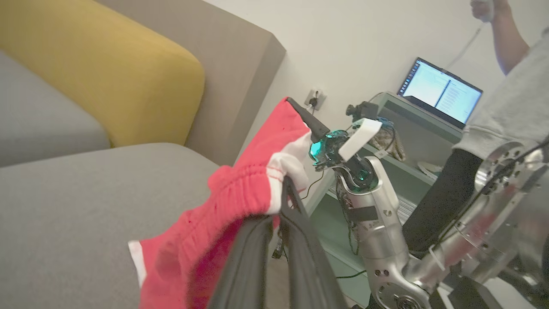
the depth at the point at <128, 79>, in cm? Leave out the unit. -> 73.3
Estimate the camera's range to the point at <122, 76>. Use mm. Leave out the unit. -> 738
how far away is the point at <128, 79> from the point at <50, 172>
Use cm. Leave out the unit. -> 47.3
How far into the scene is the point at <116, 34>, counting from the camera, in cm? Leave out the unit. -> 74.1
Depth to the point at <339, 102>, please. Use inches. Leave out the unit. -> 42.8
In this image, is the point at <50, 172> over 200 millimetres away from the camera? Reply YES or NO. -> YES.
